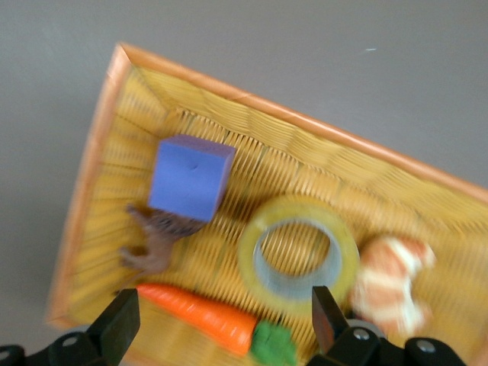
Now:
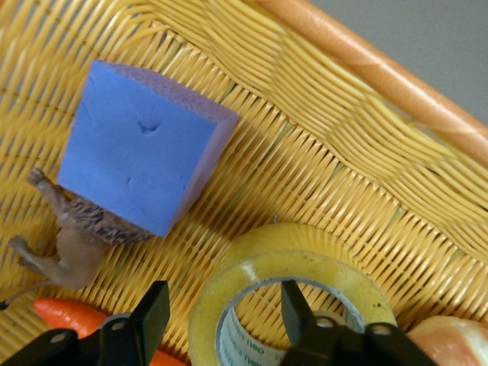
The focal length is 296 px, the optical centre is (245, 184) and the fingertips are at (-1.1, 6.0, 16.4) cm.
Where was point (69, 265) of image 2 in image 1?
[155, 257]
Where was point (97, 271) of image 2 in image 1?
[169, 258]
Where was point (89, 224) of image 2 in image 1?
[164, 228]
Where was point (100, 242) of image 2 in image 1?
[171, 238]
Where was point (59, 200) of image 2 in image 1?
[144, 218]
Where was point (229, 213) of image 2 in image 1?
[242, 206]
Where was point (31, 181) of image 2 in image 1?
[127, 211]
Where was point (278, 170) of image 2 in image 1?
[265, 174]
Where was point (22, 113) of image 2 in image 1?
[120, 174]
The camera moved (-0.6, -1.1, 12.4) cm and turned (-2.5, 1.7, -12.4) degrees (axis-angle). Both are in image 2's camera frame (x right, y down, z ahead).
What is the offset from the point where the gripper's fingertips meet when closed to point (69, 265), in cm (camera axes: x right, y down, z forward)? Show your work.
Match in image 1: (155, 257)
Lens distortion: small
Corrected for the turn = (155, 257) rotated by (2.5, -1.7, 12.4) degrees = (134, 222)
Parallax in x = 134 - 69 = 65 px
Pixels from centre = 134 - 245 = -111 px
Depth = (focal length * move right - pixels from centre * move ahead) / parallax = (296 * (-0.6) - (-111) * 12.4) / 65 = (-177.6 - (-1376.4)) / 65 = 1198.8 / 65 = 18.4 cm
Right of the camera ≈ -11.1 cm
Down from the camera ≈ 5.2 cm
Offset = (right, down, depth) - fingertips = (-11.1, 5.2, 18.4) - (-1.1, 6.0, 16.4) = (-10.0, -0.8, 2.0) cm
Between the fingers? no
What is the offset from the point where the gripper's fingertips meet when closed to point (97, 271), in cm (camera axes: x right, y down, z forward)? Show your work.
Match in image 1: (169, 258)
Lens distortion: small
Corrected for the turn = (169, 258) rotated by (2.5, -1.7, 12.4) degrees = (148, 226)
Parallax in x = 148 - 97 = 51 px
Pixels from centre = 148 - 245 = -97 px
Depth = (focal length * move right - pixels from centre * move ahead) / parallax = (296 * (-0.6) - (-97) * 12.4) / 51 = (-177.6 - (-1202.8)) / 51 = 1025.2 / 51 = 20.1 cm
Right of the camera = (x - centre x) * depth / focal length = (97 - 245) * 20.1 / 296 = -10.1 cm
Down from the camera = (y - centre y) * depth / focal length = (271 - 184) * 20.1 / 296 = 5.9 cm
Offset = (right, down, depth) - fingertips = (-10.1, 5.9, 20.1) - (-1.1, 6.0, 16.4) = (-9.0, -0.1, 3.7) cm
Between the fingers? no
